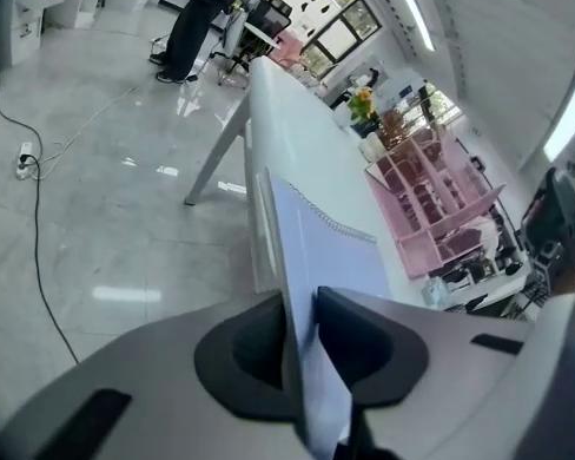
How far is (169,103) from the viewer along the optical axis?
3.415ft

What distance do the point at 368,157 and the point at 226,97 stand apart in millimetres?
1715

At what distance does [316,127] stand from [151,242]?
33.99 inches

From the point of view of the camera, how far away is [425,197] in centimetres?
35.2

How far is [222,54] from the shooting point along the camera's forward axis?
1.600m

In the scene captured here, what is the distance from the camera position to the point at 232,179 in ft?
3.857

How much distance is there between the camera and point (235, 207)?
1109 millimetres

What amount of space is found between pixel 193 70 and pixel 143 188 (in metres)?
1.565

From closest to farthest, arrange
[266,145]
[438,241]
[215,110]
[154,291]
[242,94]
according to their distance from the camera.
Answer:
[266,145], [438,241], [154,291], [215,110], [242,94]

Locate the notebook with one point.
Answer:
(316, 250)

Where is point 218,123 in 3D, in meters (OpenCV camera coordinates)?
(-0.604, -0.880, 1.300)

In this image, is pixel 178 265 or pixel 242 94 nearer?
pixel 178 265

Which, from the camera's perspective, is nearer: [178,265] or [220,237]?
[178,265]

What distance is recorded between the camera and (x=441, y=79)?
221.7 cm

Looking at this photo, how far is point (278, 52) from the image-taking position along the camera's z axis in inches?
83.14

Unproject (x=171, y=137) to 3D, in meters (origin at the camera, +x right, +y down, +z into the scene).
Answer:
(-0.790, -0.586, 0.985)

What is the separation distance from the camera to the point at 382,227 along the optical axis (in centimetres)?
38.2

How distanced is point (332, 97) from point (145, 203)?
4.340 meters
